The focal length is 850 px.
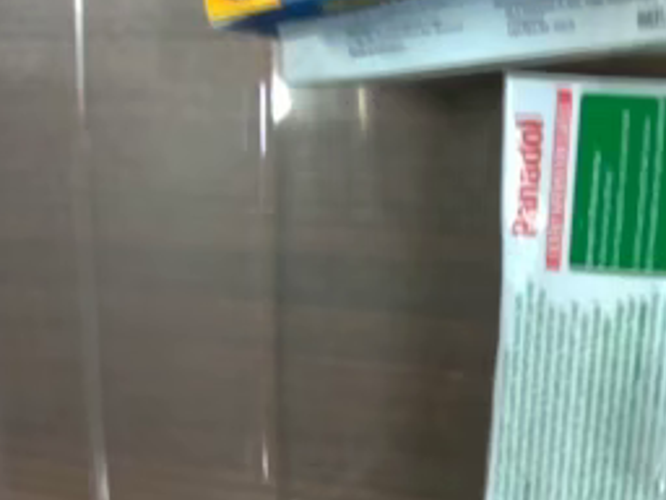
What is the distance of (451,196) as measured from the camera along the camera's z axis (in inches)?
7.86

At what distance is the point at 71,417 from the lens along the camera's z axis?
245 millimetres

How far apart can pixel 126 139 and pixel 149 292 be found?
0.131 feet

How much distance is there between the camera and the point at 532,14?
5.25 inches

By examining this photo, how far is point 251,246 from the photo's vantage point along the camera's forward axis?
219 millimetres

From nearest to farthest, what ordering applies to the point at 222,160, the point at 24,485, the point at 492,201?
the point at 492,201 < the point at 222,160 < the point at 24,485

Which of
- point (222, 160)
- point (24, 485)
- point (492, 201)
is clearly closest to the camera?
point (492, 201)

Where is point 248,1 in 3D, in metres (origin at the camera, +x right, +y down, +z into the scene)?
(-0.013, -0.039, 0.135)

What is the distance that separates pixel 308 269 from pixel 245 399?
0.040 metres

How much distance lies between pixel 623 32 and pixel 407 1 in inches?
1.40

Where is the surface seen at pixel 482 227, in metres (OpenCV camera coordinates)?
(0.036, -0.005, 0.198)

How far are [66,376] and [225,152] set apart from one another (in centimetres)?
7.9

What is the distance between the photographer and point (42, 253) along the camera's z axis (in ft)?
0.784

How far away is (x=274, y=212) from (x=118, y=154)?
4.4 cm

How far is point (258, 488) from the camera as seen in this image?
23.0 cm

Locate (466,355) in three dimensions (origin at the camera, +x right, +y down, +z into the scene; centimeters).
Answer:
(3.3, 2.6, 20.5)

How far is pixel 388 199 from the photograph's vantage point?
205mm

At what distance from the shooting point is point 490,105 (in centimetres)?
19.3

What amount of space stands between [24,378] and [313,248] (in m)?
0.094

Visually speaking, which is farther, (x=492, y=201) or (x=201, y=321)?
(x=201, y=321)

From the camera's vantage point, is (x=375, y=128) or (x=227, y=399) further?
(x=227, y=399)

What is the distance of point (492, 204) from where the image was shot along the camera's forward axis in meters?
0.197

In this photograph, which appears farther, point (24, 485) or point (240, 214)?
point (24, 485)
